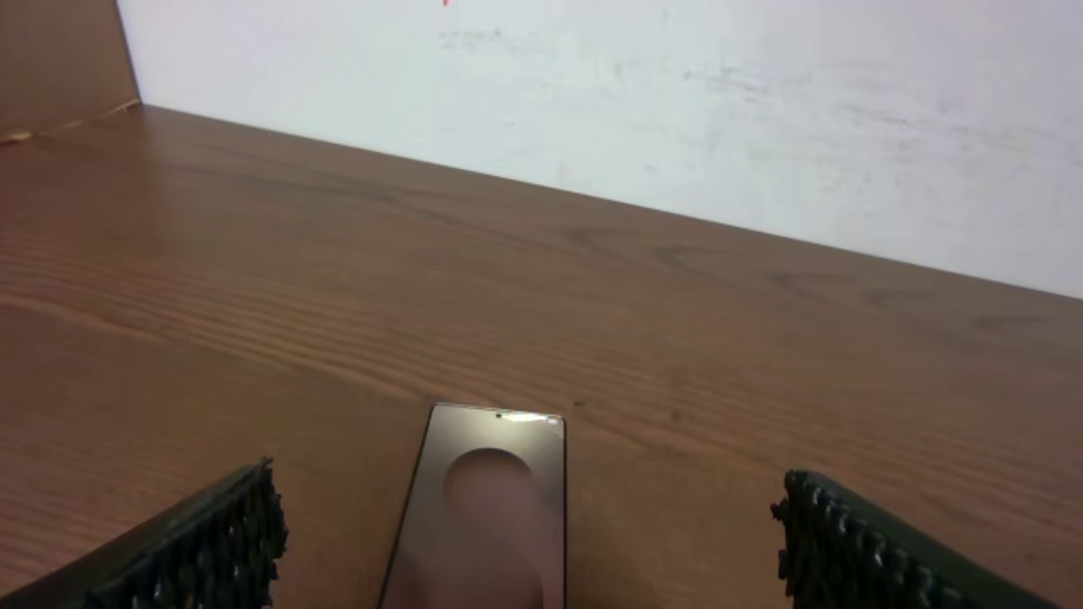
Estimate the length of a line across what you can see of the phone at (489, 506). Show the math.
True size ≈ 7.8 cm
Edges: (405, 506), (564, 506)
Apparent size = 564 - 405 = 159 px
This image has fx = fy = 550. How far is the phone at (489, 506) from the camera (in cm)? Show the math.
Distance from the camera = focal length · true size / apparent size = 550 · 7.8 / 159 = 27.0 cm
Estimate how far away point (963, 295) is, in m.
0.568
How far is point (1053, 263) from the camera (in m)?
0.593
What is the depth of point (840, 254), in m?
0.600
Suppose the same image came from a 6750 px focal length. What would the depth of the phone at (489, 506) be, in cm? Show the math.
Distance from the camera = focal length · true size / apparent size = 6750 · 7.8 / 159 = 331.1 cm
